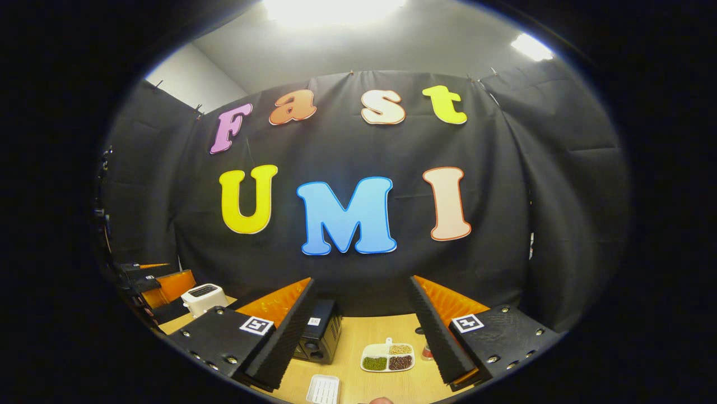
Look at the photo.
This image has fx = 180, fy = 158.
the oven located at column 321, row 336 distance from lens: 13.0 inches
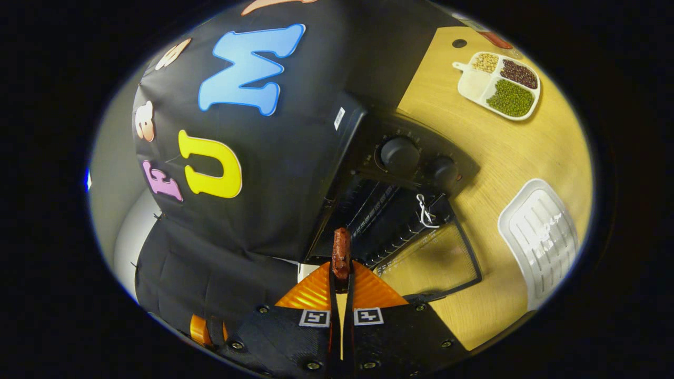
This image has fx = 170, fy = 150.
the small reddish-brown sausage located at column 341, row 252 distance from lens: 4.6 inches
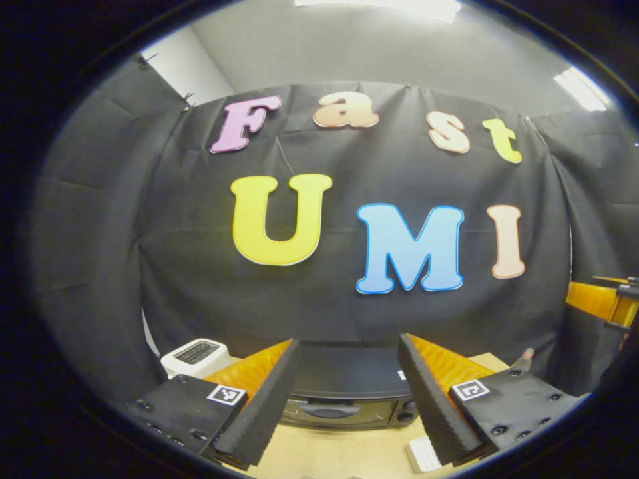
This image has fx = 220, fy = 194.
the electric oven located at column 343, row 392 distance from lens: 11.8 inches
